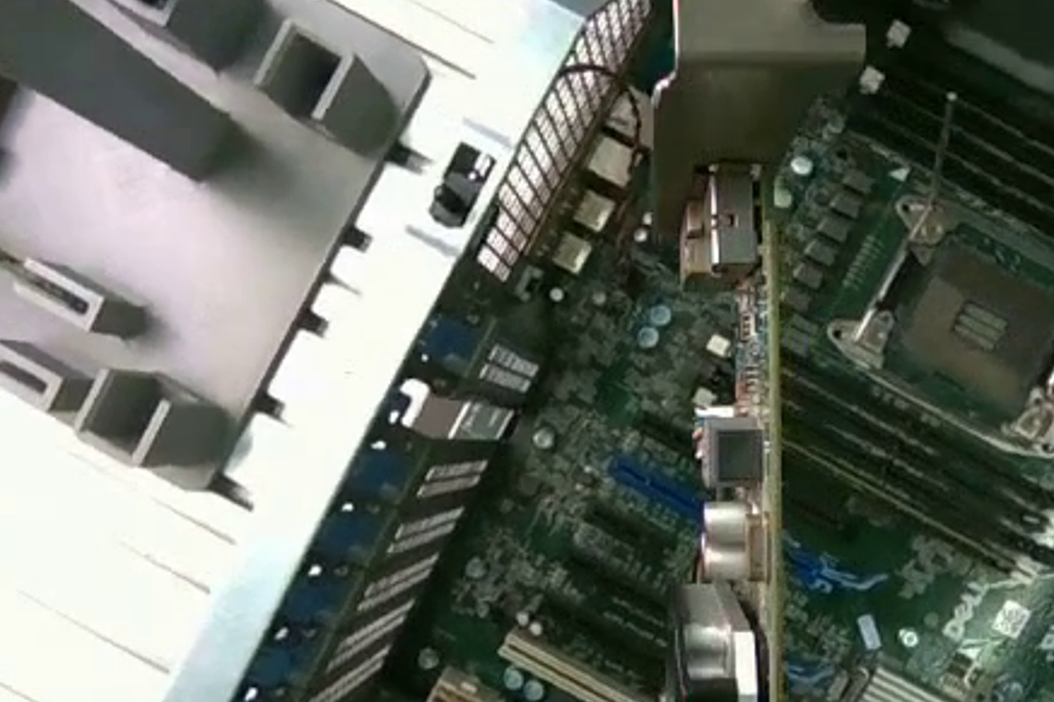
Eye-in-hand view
To grasp the chip socket at 980,324, what opening width is needed, in centimeters? Number only.
5.6
So how far away from us is the chip socket at 980,324 in this picture, in centimeters? Number only.
37.2
